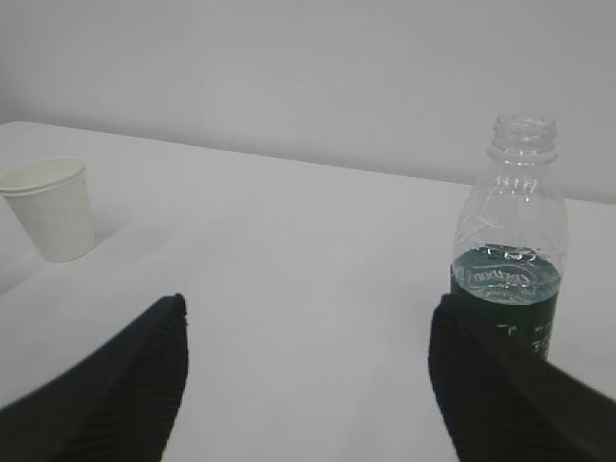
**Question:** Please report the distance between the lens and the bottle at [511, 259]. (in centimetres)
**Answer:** 24.7

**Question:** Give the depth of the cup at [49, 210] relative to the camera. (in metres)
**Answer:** 0.422

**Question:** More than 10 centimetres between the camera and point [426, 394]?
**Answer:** Yes.

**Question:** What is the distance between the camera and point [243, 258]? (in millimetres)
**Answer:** 437

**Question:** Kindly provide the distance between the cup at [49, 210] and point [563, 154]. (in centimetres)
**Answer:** 49.8

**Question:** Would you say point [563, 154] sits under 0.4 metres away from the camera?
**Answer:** No.

